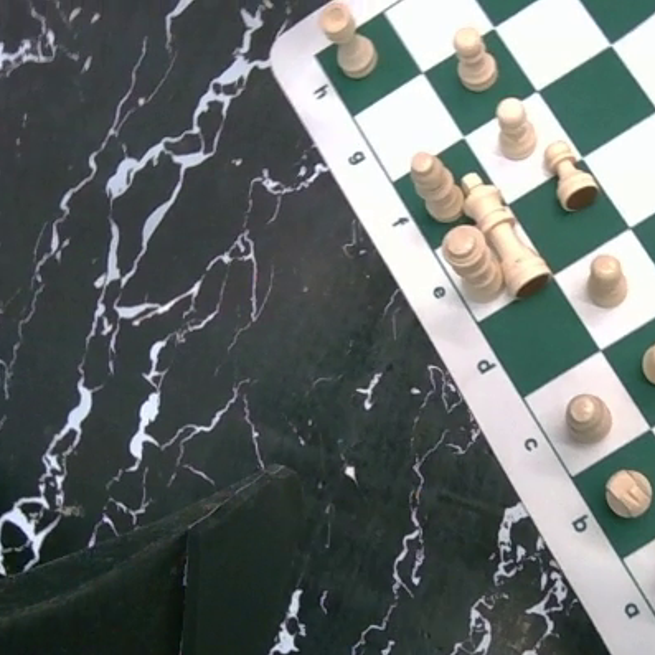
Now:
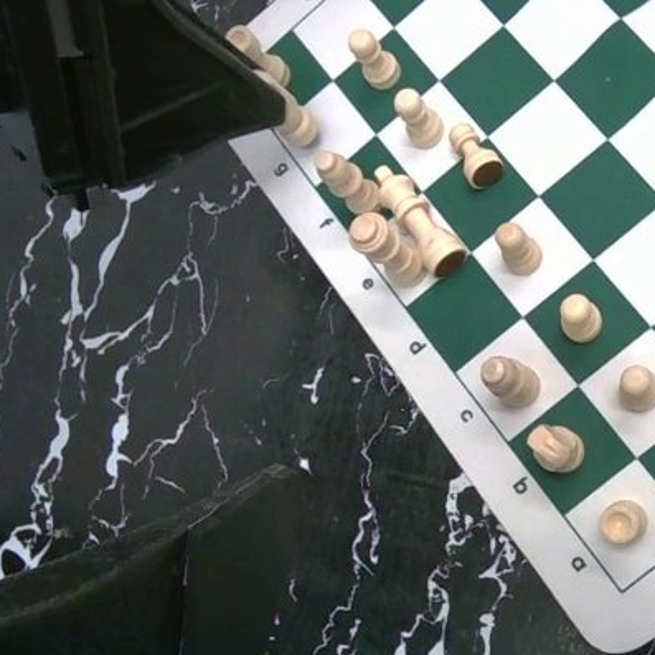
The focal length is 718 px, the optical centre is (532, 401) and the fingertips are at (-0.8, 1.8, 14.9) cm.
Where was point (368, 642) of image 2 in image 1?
out of view
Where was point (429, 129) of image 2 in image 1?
[525, 141]
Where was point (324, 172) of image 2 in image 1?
[420, 173]
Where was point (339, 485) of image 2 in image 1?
[385, 499]
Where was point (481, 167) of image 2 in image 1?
[577, 191]
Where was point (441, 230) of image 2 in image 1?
[527, 249]
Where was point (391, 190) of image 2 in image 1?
[480, 200]
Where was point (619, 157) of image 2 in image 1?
out of view
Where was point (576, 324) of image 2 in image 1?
out of view
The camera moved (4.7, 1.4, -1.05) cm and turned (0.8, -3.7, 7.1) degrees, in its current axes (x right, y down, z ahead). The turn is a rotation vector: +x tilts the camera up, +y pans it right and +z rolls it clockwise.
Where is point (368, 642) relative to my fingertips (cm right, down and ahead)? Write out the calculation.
In image 1: out of view, so can't triangulate
Depth by eye ≈ 29.4 cm
Right of the camera = (x - centre x) * depth / focal length = (368 - 532) * 29.4 / 718 = -6.7 cm
Down from the camera = (y - centre y) * depth / focal length = (642 - 401) * 29.4 / 718 = 9.9 cm
Offset = (right, down, depth) - fingertips = (-6.7, 9.9, 29.4) - (-0.8, 1.8, 14.9) = (-5.9, 8.1, 14.5) cm
Between the fingers? no
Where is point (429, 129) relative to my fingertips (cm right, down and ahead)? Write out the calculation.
In image 1: (525, 141)
Lens distortion: small
Corrected for the turn = (525, 141) rotated by (-0.8, 3.7, -7.1) degrees = (540, 152)
Shift in x = 540 - 429 = 111 px
Pixels from centre = 540 - 532 = 8 px
Depth = (focal length * move right - pixels from centre * move ahead) / shift = (718 * 4.7 - 8 * (-1.05)) / 111 = (3374.6 - (-8.4)) / 111 = 3383 / 111 = 30.5 cm
Right of the camera = (x - centre x) * depth / focal length = (429 - 532) * 30.5 / 718 = -4.4 cm
Down from the camera = (y - centre y) * depth / focal length = (129 - 401) * 30.5 / 718 = -11.6 cm
Offset = (right, down, depth) - fingertips = (-4.4, -11.6, 30.5) - (-0.8, 1.8, 14.9) = (-3.6, -13.4, 15.6) cm
Between the fingers? no
